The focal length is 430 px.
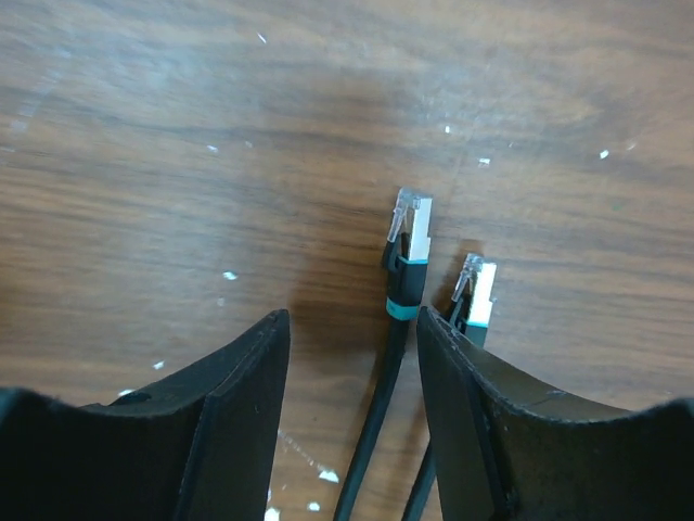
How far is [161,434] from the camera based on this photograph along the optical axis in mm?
53

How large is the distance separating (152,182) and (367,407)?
11.6 cm

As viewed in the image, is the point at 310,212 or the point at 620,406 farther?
the point at 620,406

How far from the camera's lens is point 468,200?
5.75 inches

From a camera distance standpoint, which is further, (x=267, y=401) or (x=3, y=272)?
(x=3, y=272)

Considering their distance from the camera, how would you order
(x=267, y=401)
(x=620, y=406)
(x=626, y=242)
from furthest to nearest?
1. (x=620, y=406)
2. (x=626, y=242)
3. (x=267, y=401)

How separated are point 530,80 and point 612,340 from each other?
10.3cm

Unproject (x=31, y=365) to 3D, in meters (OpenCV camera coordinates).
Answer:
(-0.125, 0.038, 0.163)

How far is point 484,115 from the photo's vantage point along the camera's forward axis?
138 millimetres

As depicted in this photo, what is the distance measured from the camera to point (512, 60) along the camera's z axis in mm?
132

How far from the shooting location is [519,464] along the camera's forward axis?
5.7 centimetres

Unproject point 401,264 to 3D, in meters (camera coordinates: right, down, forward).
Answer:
(0.015, -0.001, 0.142)

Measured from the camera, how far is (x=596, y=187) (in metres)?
0.15

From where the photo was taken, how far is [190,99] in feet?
0.44

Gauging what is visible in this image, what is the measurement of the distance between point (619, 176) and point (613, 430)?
0.13m

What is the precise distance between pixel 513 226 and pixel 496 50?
5.7 centimetres

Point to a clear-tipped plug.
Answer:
(410,233)

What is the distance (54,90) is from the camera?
0.434 ft
